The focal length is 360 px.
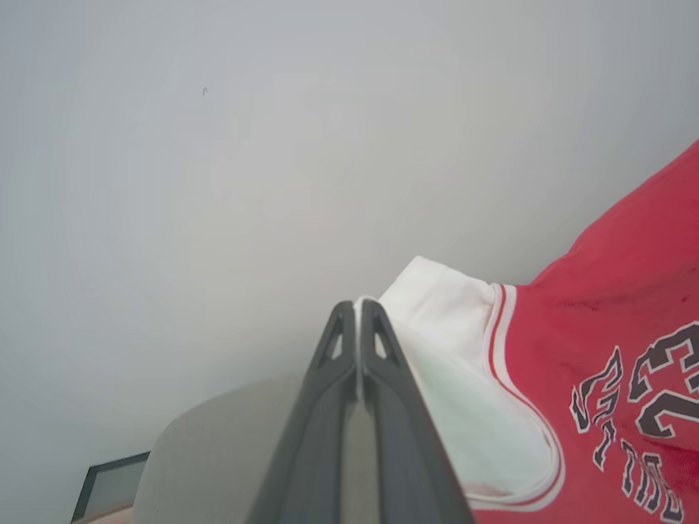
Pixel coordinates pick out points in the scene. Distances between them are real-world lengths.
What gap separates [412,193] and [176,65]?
1.011ft

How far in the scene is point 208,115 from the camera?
1.243 feet

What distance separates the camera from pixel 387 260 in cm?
55.0

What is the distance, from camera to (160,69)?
1.132 feet

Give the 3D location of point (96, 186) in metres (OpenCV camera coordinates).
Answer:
(-0.286, -0.086, 0.406)

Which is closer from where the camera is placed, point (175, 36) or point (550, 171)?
point (175, 36)

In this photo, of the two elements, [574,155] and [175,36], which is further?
[574,155]

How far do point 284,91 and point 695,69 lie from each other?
551mm

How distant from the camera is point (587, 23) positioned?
381 millimetres

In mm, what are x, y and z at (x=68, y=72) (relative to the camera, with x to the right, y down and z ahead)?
(-271, -183, 337)

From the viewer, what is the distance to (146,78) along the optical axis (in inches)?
13.71

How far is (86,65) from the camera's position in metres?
0.336

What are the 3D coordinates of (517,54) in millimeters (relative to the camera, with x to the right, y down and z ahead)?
(193, -240, 391)

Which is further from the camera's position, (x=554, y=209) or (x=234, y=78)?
(x=554, y=209)

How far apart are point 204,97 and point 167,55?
0.048 m

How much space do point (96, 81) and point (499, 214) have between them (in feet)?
1.725

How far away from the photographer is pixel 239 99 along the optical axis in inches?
14.70

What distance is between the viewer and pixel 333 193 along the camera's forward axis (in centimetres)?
46.7

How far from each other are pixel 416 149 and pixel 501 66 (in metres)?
0.133

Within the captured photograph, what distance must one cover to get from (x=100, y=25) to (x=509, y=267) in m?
0.632

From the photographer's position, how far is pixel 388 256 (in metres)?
0.547

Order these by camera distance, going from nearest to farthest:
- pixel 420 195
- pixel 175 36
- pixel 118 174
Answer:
1. pixel 175 36
2. pixel 118 174
3. pixel 420 195

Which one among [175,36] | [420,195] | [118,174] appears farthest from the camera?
[420,195]
